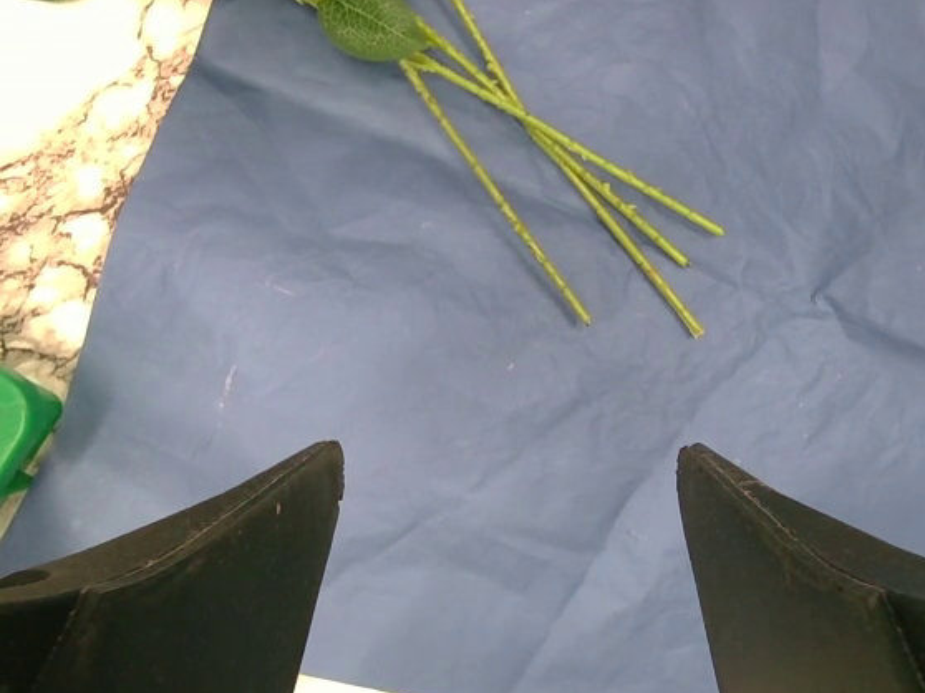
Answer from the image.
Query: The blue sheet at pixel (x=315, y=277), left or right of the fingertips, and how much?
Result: 0.106 m to the left
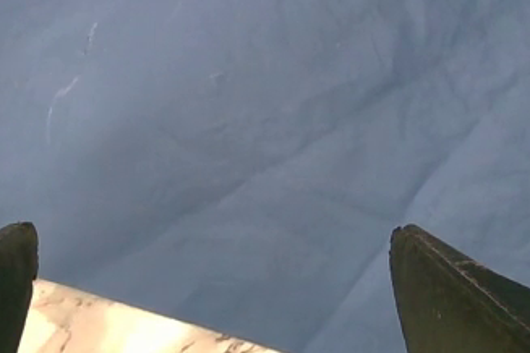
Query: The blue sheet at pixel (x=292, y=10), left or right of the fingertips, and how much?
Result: 0.038 m to the right
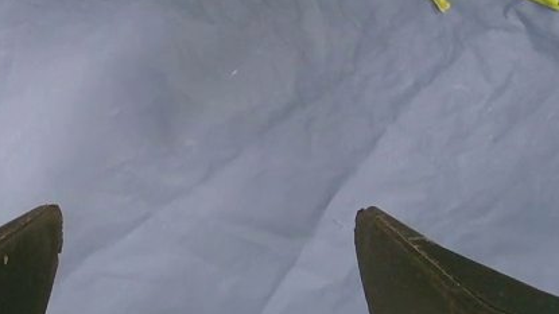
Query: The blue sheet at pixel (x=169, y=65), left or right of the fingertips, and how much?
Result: 0.027 m to the left
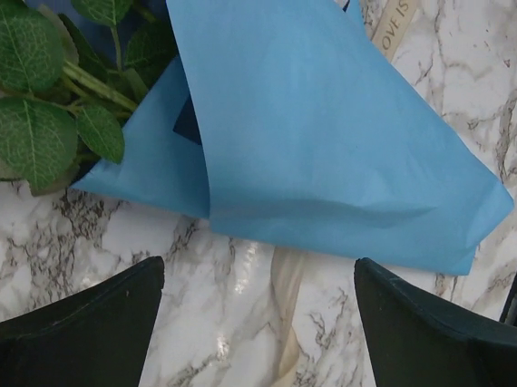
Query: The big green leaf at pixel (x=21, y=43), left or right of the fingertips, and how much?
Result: 0.099 m to the left
